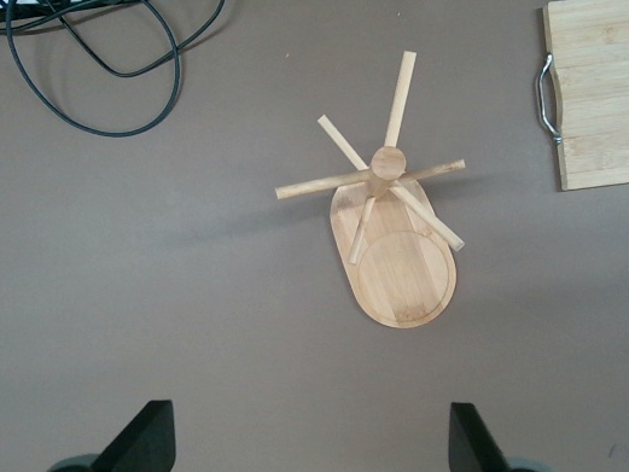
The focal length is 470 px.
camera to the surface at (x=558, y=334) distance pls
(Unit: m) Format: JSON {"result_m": 0.602}
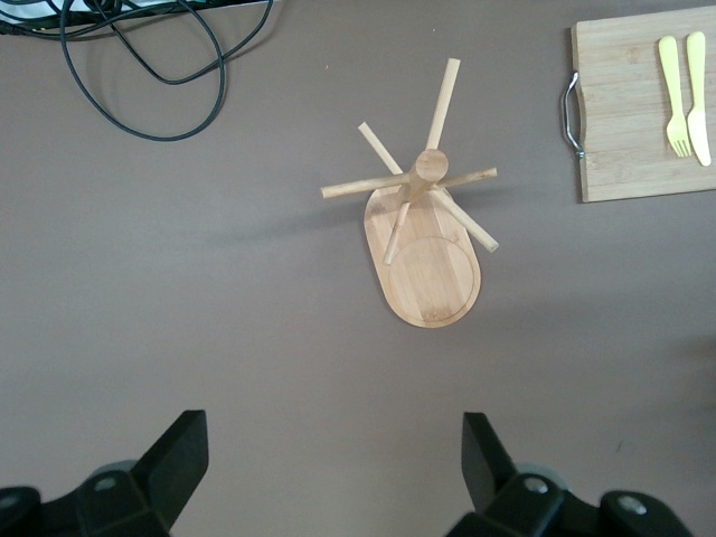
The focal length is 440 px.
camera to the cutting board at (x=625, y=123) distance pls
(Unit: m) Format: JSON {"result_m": 0.579}
